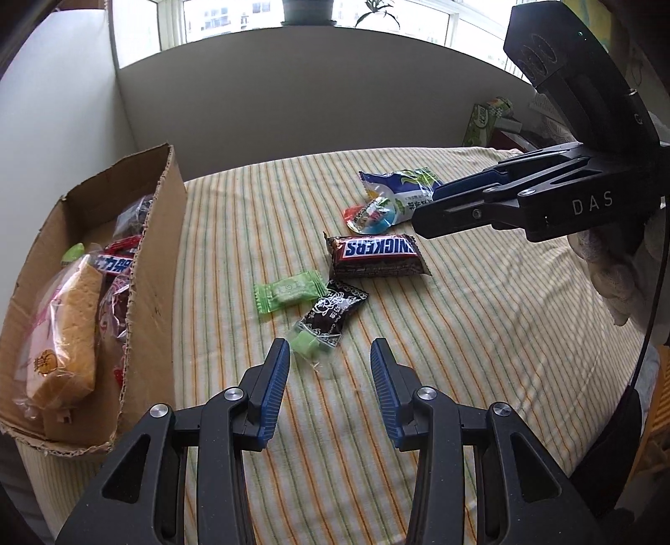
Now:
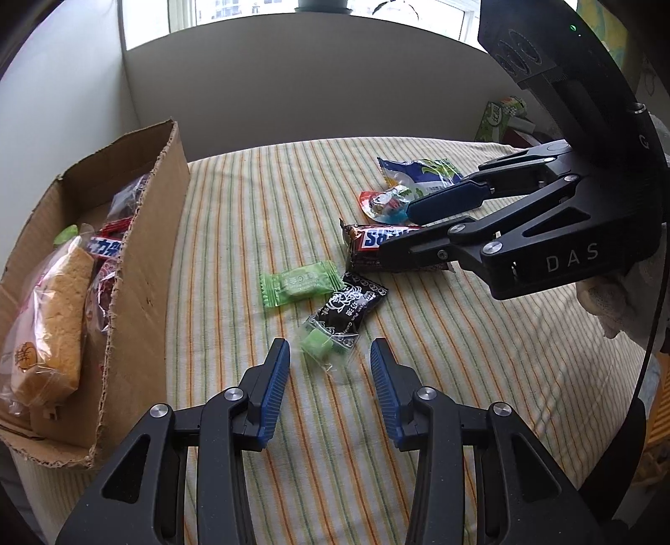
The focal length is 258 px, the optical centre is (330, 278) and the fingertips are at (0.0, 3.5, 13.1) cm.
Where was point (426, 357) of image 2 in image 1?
[404, 353]
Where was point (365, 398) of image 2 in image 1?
[348, 390]
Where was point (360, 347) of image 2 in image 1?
[343, 346]
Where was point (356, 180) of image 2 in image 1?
[340, 194]
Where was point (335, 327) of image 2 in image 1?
[320, 329]
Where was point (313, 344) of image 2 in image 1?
[301, 344]
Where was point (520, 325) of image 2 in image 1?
[497, 320]
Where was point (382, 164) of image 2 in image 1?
[363, 178]
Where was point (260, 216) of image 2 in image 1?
[253, 231]
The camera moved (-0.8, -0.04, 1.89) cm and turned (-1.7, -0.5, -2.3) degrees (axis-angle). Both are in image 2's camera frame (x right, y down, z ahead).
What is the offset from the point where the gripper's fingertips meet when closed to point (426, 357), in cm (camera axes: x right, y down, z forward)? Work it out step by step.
In image 1: (404, 353)
Lens distortion: too large to triangulate
Depth by eye ≈ 13.0 cm
Right of the camera ≈ 5.3 cm
Down from the camera ≈ 4.3 cm
From the fingertips = (right, down, depth) - fingertips = (5.3, 4.3, 13.0) - (0.0, 3.5, 13.1) = (5.3, 0.8, -0.1) cm
If I closed now, would that point be between the fingertips? no
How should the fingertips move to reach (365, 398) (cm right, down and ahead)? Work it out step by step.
In image 1: (348, 390)
Lens distortion: too large to triangulate
Depth by eye ≈ 11.6 cm
Right of the camera ≈ 1.7 cm
Down from the camera ≈ 5.9 cm
From the fingertips = (right, down, depth) - fingertips = (1.7, 5.9, 11.6) - (0.0, 3.5, 13.1) = (1.7, 2.4, -1.5) cm
If I closed now, would that point be between the fingertips? no
